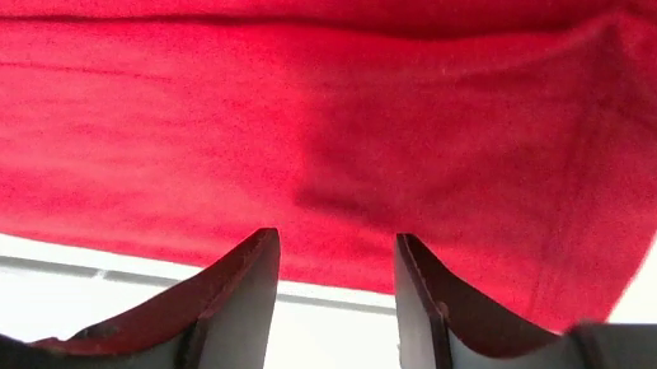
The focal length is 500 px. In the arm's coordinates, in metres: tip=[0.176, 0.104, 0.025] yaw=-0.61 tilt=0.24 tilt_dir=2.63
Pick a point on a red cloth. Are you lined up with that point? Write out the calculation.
Red cloth: at (492, 66)
Going straight down, the gripper lands at: (348, 201)
Gap right in the picture ≈ 0.033 m
Gap up in the picture ≈ 0.056 m
Picture right, in the arm's axes = (cos(yaw), sin(yaw)) = (cos(-0.61), sin(-0.61)) = (0.820, -0.573)
Picture up, in the arm's axes = (-sin(yaw), cos(yaw)) = (0.573, 0.820)
Move = gap right * picture right + gap up * picture up = 0.033 * (0.820, -0.573) + 0.056 * (0.573, 0.820) = (0.059, 0.027) m
Target = tip + move = (0.176, 0.104) + (0.059, 0.027) = (0.235, 0.131) m
Distance to move = sqrt(0.059^2 + 0.027^2) = 0.065 m
Lined up (within 0.02 m)? 0.065 >= 0.02, so no
